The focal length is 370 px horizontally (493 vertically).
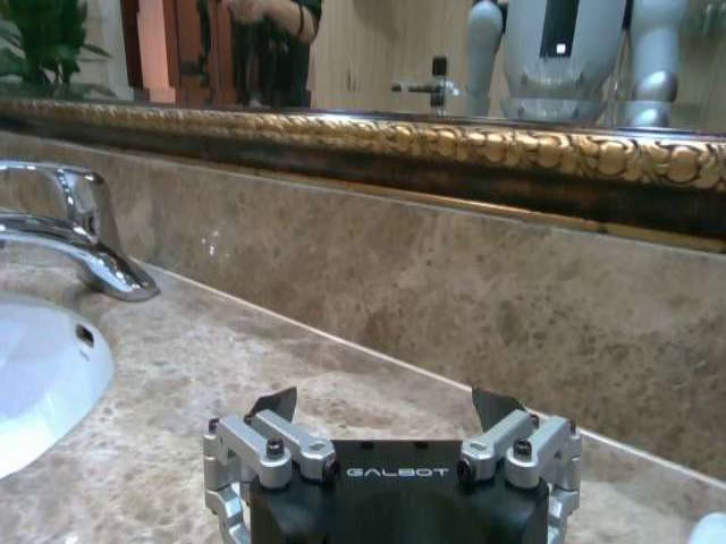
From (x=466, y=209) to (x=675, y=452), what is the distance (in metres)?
0.209

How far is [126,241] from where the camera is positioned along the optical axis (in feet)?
1.922

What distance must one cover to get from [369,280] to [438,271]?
75 millimetres

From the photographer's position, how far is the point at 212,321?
1.415 feet

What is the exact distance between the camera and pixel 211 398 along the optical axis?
318mm

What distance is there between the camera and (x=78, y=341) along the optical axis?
48.4cm

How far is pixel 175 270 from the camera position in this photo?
53.7 cm

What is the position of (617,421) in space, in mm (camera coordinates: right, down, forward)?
(200, 84, 290)

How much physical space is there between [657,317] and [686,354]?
0.085 feet

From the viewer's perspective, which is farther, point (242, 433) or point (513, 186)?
point (513, 186)

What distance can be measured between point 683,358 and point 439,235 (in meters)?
0.192

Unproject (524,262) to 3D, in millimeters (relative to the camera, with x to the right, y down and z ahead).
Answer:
(132, -11, 304)

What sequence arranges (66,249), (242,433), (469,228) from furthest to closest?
(66,249) → (469,228) → (242,433)

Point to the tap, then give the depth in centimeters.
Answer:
(68, 232), 44.5 centimeters

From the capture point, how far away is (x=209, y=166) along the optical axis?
0.474 m

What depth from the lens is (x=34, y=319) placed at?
50.3cm

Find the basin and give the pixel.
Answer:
(40,380)

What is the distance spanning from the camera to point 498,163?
0.954ft

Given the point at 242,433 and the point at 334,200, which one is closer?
the point at 242,433
